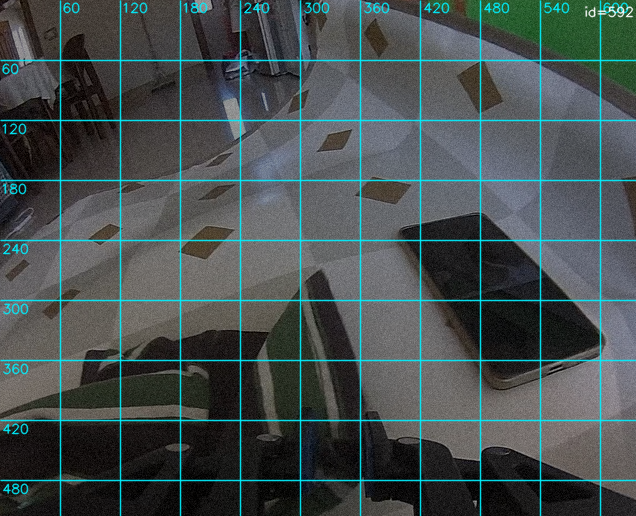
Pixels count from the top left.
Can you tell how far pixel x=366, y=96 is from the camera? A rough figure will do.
55 centimeters
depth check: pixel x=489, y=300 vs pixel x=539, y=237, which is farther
pixel x=539, y=237
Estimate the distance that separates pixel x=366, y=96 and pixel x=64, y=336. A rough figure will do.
47 centimeters
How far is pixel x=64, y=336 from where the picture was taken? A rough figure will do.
32 centimeters
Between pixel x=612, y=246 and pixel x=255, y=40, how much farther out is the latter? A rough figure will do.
266 centimeters
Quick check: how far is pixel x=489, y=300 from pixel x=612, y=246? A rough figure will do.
12 centimeters
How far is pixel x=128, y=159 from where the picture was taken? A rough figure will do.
198 centimeters
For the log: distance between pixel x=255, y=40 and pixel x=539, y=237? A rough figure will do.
319 centimeters
